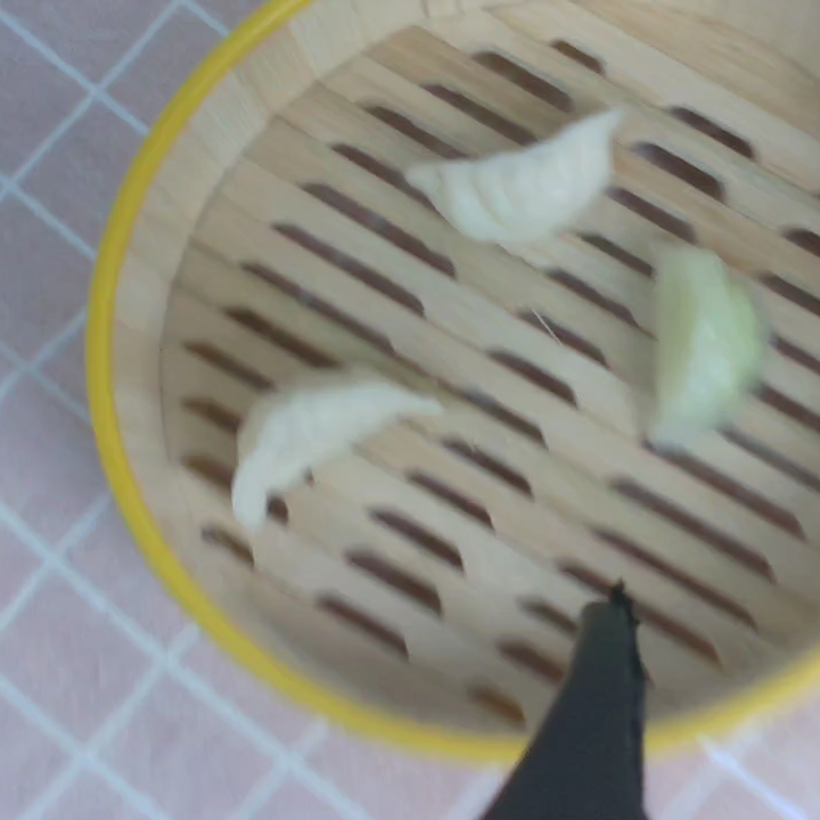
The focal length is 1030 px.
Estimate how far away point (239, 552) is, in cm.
26.4
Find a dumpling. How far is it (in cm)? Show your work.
Position in the image: (516, 195)
Edges: (516, 151), (541, 239)
Apparent size = sqrt((541 - 516)^2 + (239 - 151)^2) = 91 px
Real size ≈ 2.3 cm
Depth = focal length * real size / apparent size = 1030 * 2.3 / 91 = 26.0 cm
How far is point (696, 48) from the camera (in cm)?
27.4
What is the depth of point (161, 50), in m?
0.32
